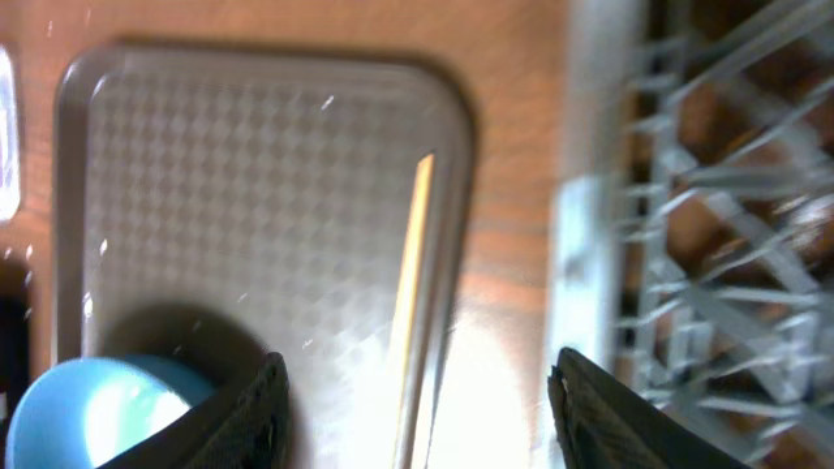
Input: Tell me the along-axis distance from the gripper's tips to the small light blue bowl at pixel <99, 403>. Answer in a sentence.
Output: Measured along the approach axis, the fingertips are short of the small light blue bowl at pixel <99, 403> by 16.2cm.
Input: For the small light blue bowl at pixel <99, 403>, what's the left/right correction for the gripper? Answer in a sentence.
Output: Lining my fingers up with the small light blue bowl at pixel <99, 403> takes a sideways move of 24.0cm left.
